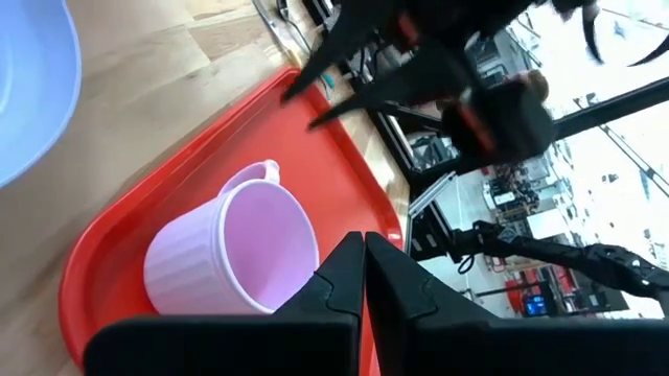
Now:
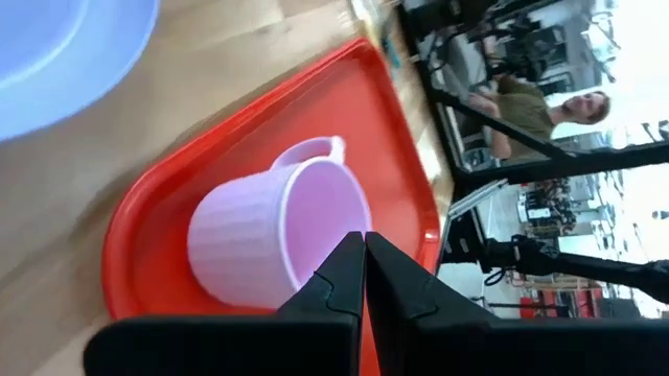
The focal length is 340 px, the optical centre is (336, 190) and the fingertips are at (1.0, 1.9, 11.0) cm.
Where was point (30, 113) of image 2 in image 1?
out of view
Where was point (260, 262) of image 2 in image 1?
[210, 282]
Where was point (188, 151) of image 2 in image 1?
[133, 196]
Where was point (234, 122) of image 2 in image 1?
[177, 161]
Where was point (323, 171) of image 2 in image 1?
[259, 192]
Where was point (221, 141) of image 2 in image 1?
[165, 181]
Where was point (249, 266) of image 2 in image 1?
[201, 288]
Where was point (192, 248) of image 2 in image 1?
[149, 284]
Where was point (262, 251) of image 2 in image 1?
[210, 271]
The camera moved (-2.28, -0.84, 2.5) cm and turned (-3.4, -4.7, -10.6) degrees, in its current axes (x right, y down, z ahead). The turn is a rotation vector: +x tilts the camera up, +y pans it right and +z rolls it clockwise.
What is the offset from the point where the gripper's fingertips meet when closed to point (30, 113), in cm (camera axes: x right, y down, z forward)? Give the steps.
In image 1: out of view, so can't triangulate
Estimated depth ≈ 13.9 cm
Right of the camera ≈ -12.7 cm
Down from the camera ≈ -3.2 cm
Offset = (right, down, depth) - fingertips = (-12.7, -3.2, 13.9) - (1.0, 1.9, 11.0) = (-13.7, -5.1, 2.9) cm
Would the fingertips close on that exact spot? no
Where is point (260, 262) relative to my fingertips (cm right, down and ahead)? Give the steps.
In image 1: (210, 282)
Lens distortion: small
Without the rotation = (210, 282) rotated by (3.4, 4.7, 10.6) degrees = (230, 237)
Parallax in x = 230 - 260 = -30 px
Pixels from centre = 230 - 336 = -106 px
Depth = (focal length × move right - pixels from centre × move ahead) / parallax = (340 × (-2.28) - (-106) × 2.5) / (-30) = (-775.2 - (-265)) / (-30) = -510.2 / (-30) = 17.0 cm
Right of the camera = (x - centre x) × depth / focal length = (260 - 336) × 17.0 / 340 = -3.8 cm
Down from the camera = (y - centre y) × depth / focal length = (262 - 190) × 17.0 / 340 = 3.6 cm
Offset = (right, down, depth) - fingertips = (-3.8, 3.6, 17.0) - (1.0, 1.9, 11.0) = (-4.8, 1.7, 6.0) cm
Would the fingertips close on that exact spot? no
